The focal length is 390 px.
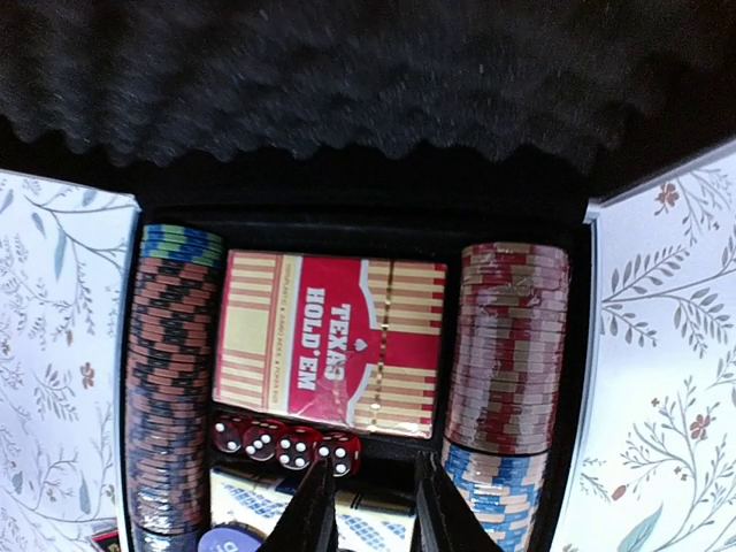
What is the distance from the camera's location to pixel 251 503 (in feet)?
0.47

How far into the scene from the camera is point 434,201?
0.13 m

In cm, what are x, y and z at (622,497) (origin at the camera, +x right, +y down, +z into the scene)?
(11.6, 10.2, 13.4)

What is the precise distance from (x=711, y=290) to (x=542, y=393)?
0.12m

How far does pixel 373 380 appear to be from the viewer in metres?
0.14

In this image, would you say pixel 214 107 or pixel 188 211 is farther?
pixel 188 211

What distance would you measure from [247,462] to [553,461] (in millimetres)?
125

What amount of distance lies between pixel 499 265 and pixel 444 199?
29 millimetres

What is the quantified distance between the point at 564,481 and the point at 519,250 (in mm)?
84

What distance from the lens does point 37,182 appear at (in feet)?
0.78

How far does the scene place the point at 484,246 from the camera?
124 mm

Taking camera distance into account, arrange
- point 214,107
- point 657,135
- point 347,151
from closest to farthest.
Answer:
1. point 657,135
2. point 214,107
3. point 347,151

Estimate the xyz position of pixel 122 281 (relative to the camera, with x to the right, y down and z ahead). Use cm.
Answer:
(-11.7, 0.3, 16.1)

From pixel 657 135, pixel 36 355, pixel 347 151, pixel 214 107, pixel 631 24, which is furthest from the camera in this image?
pixel 36 355

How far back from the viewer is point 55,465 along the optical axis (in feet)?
0.65

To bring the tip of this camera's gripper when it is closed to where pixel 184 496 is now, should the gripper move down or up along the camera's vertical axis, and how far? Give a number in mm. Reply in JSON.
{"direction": "down", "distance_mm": 45}

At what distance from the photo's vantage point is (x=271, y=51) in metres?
0.06

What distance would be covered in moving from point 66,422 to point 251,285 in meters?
0.19

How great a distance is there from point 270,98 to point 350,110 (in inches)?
0.85

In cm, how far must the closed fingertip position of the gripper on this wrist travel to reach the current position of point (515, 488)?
5.1

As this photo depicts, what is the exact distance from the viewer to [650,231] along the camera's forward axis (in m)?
0.15

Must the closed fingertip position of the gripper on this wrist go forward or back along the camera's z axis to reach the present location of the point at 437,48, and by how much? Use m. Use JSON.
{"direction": "back", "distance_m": 0.033}

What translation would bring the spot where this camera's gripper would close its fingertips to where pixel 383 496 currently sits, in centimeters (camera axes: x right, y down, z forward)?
(0.4, 3.5, 4.4)

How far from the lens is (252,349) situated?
151 millimetres

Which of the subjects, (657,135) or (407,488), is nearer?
(657,135)

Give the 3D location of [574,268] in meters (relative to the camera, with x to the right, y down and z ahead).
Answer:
(0.071, -0.002, 0.125)

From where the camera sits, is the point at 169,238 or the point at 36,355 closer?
the point at 169,238
